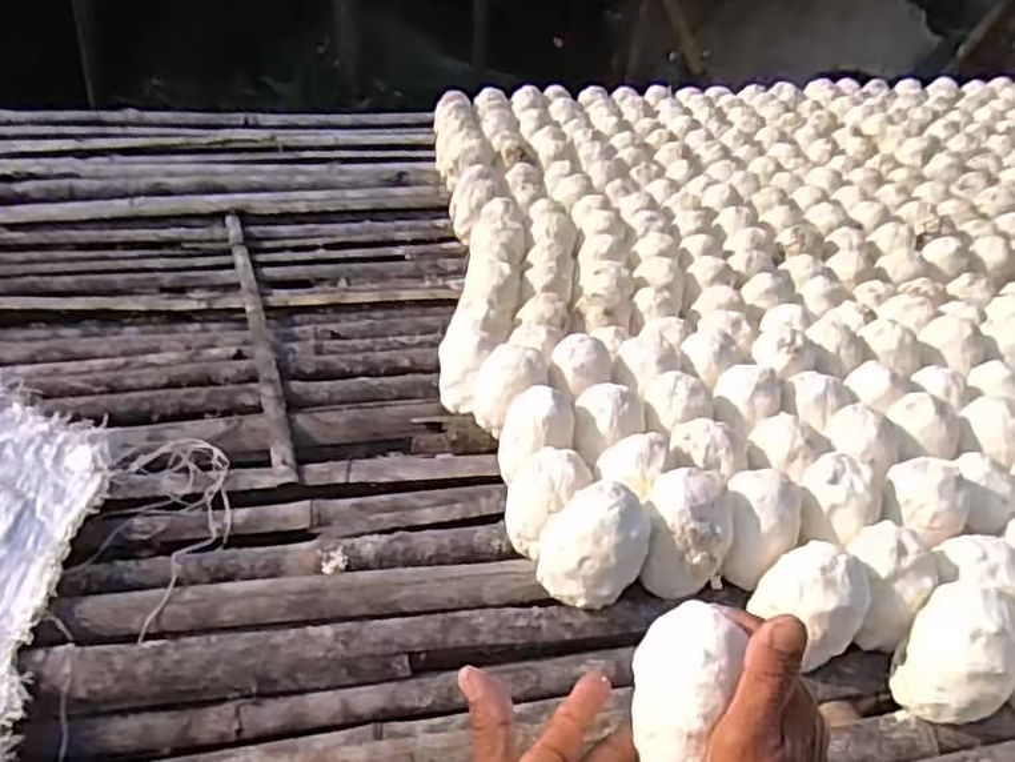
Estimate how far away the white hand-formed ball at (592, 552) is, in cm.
70.9
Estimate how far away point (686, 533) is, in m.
0.685
